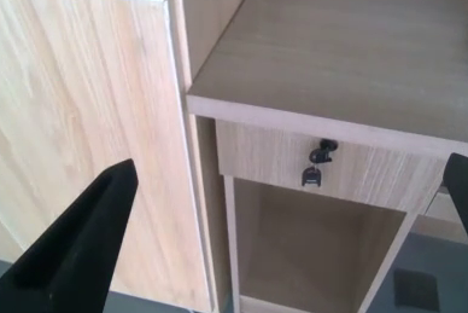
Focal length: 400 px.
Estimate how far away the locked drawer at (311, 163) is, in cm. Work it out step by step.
Real size: about 28.4 cm
Endpoints: (219, 145), (437, 188)
Size in the image = sqrt((437 - 219)^2 + (188 - 145)^2) = 222 px
Distance = focal length * real size / size in the image = 400 * 28.4 / 222 = 51.2 cm
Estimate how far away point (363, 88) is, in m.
0.480
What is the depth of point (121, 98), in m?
0.494
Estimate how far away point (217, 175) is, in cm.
64.3
